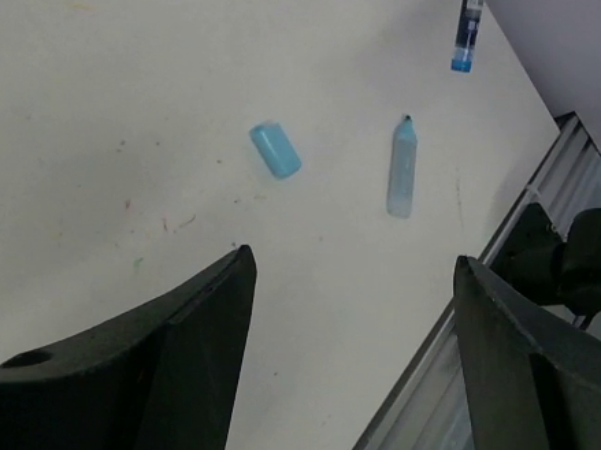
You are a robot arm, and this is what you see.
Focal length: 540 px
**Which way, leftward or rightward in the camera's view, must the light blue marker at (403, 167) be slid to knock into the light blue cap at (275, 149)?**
leftward

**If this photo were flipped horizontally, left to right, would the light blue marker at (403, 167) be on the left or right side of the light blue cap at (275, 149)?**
left

